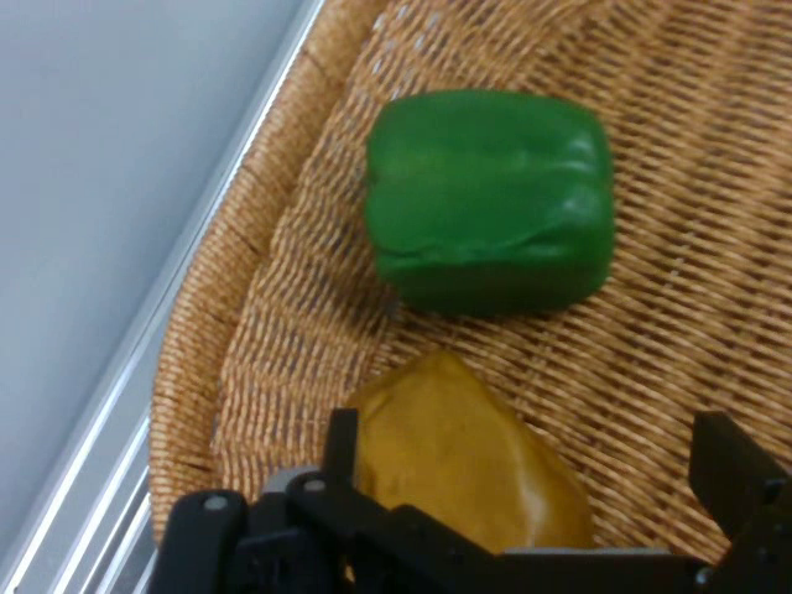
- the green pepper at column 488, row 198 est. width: 7.8 centimeters
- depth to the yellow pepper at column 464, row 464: 22.3 centimeters
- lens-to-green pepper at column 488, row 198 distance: 22.9 centimeters
